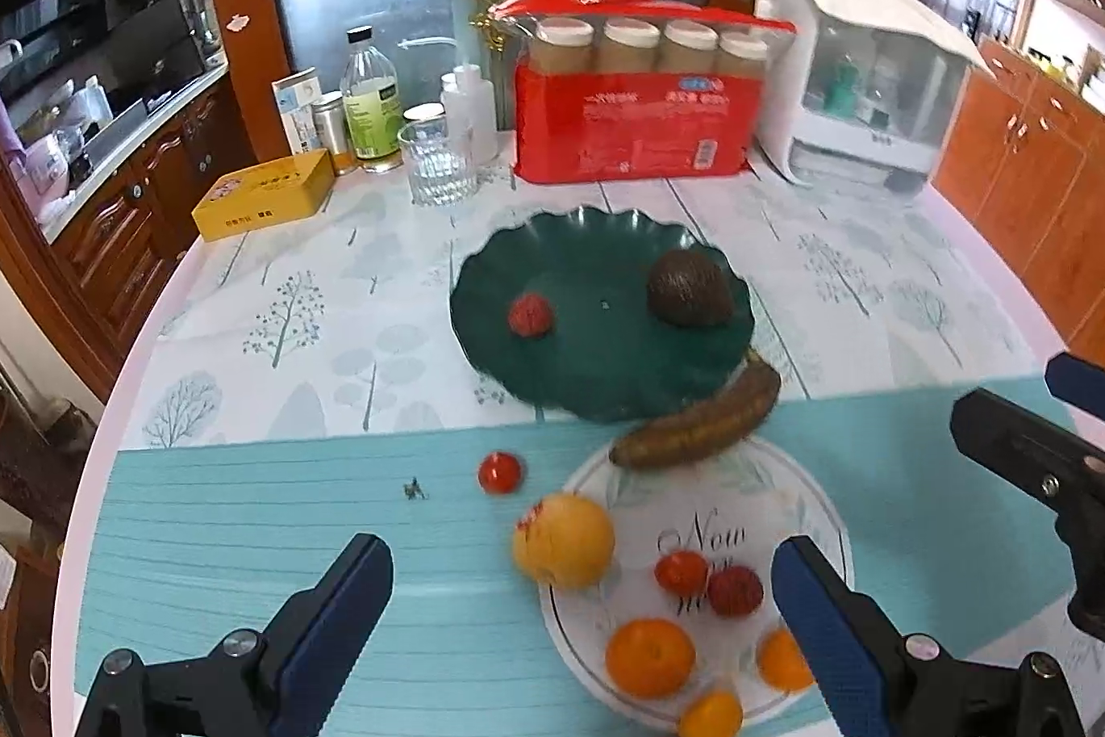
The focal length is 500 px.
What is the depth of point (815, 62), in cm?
41.7
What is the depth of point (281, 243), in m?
0.475
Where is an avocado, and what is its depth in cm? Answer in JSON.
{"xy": [690, 288], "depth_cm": 35.5}
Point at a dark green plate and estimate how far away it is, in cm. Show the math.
Pixel: (580, 375)
Edges: (449, 304), (754, 327)
Span in the image = sqrt((754 - 449)^2 + (327 - 304)^2) = 306 px
True span: about 24.1 cm
Depth = focal length * true span / span in the image = 500 * 24.1 / 306 = 39.4 cm
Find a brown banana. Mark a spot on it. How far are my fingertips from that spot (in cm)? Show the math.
Where the fingertips would meet: pixel (575, 534), depth: about 13.1 cm
Brown banana: pixel (697, 425), depth: about 30.6 cm
Ahead = object depth - fingertip depth = 30.6 - 13.1 = 17.5 cm
Right of the fingertips: about 7.6 cm
Down from the fingertips: about -2.2 cm
Total distance = sqrt(ahead^2 + right^2 + down^2) = sqrt(17.5^2 + 7.6^2 + (-2.2)^2) = 19.2 cm
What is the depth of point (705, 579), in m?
0.265
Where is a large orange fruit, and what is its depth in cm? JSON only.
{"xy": [564, 541], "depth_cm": 24.5}
